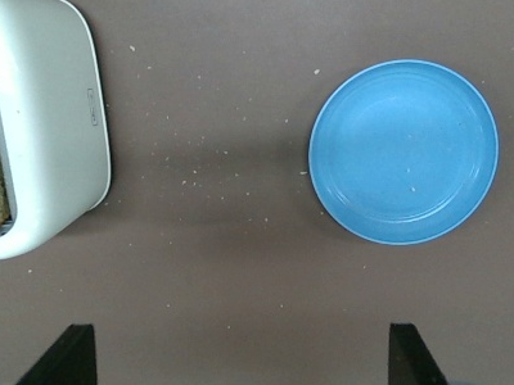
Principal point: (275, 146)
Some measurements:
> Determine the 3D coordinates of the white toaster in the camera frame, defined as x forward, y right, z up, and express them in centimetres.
[41.3, -18.5, 2.5]
